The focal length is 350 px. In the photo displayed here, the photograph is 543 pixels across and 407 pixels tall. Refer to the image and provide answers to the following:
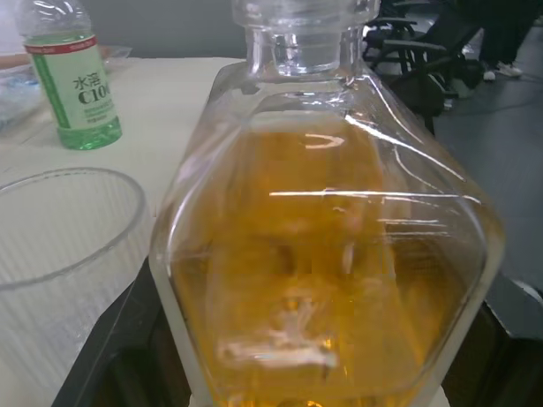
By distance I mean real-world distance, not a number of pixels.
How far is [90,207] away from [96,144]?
0.241 meters

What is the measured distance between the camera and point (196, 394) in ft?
0.214

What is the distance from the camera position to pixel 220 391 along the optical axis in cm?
6.4

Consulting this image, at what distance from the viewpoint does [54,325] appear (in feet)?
0.367

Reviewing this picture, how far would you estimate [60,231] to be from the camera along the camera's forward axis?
152 millimetres

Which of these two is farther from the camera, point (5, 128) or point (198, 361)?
point (5, 128)

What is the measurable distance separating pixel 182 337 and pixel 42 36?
346 millimetres

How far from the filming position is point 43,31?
0.298 m

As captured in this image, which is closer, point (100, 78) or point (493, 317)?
point (493, 317)

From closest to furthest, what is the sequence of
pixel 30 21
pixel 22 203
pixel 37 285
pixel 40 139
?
pixel 37 285 → pixel 22 203 → pixel 30 21 → pixel 40 139

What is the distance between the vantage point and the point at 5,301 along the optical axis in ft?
0.330

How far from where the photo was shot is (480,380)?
6.2cm

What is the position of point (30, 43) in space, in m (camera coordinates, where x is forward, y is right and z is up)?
(0.304, -0.215, 0.142)

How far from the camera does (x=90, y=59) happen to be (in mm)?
329

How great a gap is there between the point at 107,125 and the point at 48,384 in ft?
0.951

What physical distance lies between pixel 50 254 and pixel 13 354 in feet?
0.148

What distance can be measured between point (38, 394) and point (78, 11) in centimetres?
31.5

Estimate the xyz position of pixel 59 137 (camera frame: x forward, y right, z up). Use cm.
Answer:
(36.2, -22.3, 7.0)

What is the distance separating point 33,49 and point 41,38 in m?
0.015

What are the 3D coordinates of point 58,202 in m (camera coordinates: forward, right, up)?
(0.148, -0.092, 0.000)

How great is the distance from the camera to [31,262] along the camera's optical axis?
0.468ft

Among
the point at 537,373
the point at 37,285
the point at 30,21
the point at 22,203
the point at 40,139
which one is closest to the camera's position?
the point at 537,373

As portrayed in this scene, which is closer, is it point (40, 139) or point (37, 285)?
point (37, 285)
